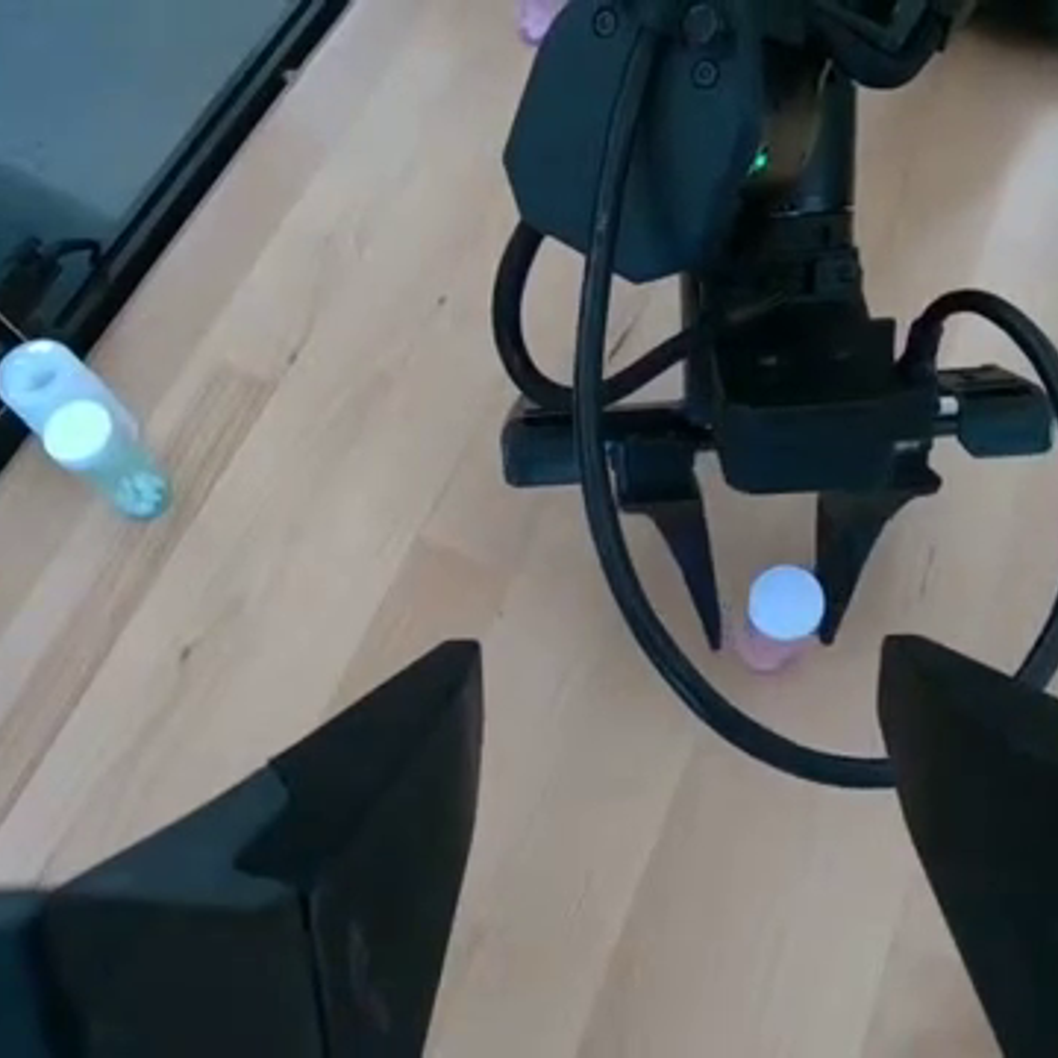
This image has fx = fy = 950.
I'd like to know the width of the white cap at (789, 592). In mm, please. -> About 26 millimetres.
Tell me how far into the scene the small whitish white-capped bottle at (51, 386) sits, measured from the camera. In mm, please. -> Looks like 373 millimetres.
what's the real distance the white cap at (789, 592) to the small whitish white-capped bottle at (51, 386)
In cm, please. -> Estimated: 29.9 centimetres.
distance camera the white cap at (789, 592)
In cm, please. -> The depth is 33.8 centimetres.
